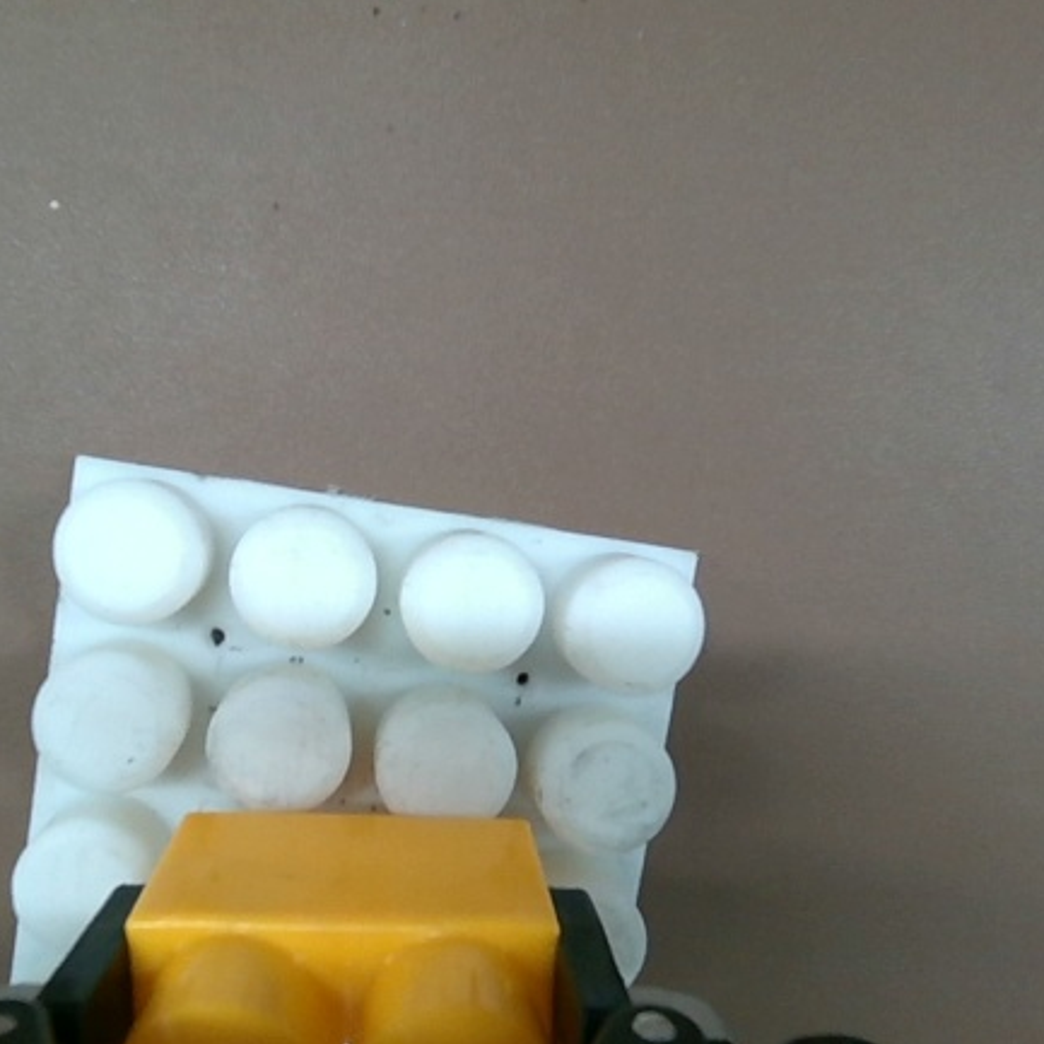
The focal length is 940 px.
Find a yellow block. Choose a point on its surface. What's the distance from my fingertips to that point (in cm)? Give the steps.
Where the fingertips would meet: pixel (351, 930), depth: about 16.4 cm
Yellow block: pixel (324, 958), depth: about 12.9 cm
Ahead = object depth - fingertip depth = 12.9 - 16.4 = -3.5 cm
Right of the fingertips: about -0.2 cm
Down from the fingertips: about -0.9 cm
Distance = sqrt(ahead^2 + right^2 + down^2) = sqrt((-3.5)^2 + (-0.2)^2 + (-0.9)^2) = 3.6 cm
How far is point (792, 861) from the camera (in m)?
0.205
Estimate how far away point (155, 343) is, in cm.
18.7
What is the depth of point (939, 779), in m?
0.206
